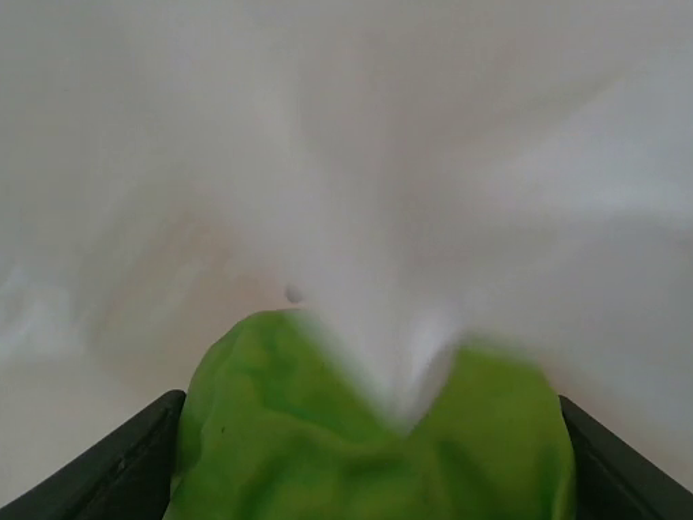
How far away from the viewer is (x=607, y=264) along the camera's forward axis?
0.618ft

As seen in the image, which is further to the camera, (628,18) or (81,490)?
(628,18)

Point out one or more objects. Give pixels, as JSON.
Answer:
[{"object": "green fruit", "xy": [364, 475]}]

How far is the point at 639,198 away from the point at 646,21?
0.073 m

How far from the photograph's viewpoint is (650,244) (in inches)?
7.17

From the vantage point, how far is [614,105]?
200 millimetres

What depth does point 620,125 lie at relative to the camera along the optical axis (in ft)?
0.648

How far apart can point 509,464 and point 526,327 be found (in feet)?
0.378

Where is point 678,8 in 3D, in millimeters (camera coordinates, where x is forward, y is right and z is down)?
(195, 126, -95)

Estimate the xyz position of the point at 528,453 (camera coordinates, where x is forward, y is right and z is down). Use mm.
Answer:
(92, 31, 33)

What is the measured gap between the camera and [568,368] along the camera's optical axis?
18.7cm

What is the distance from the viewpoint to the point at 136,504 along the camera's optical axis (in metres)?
0.091

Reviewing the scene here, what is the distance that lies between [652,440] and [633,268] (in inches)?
2.21

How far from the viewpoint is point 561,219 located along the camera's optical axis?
7.98 inches

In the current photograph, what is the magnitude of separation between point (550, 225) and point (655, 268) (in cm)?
4.0

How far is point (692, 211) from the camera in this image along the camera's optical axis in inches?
6.97

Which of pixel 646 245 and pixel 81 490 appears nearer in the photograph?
pixel 81 490
